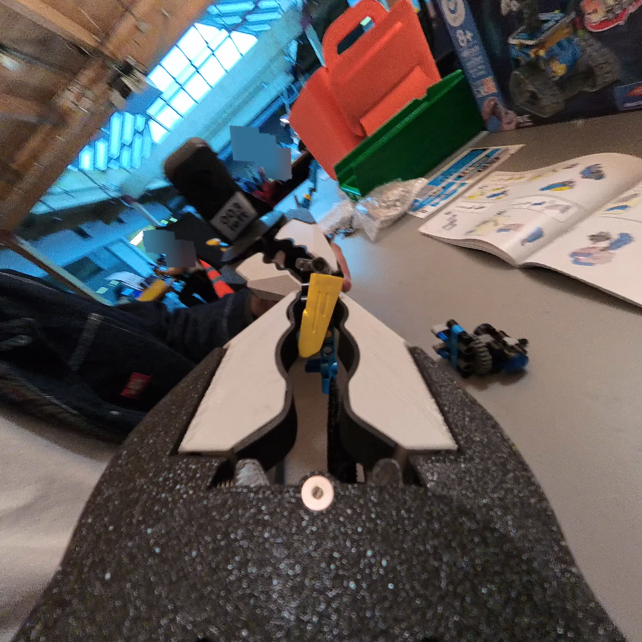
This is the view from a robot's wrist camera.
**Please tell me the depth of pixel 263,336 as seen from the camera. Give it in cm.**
About 9.9 cm.

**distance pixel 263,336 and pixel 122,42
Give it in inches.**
Somewhere around 221.2 in.

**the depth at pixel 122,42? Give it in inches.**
Looks like 138.6 in.

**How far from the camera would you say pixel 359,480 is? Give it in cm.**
That's 19.9 cm.

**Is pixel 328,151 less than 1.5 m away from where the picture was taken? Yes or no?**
Yes

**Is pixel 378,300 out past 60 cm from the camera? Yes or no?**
No

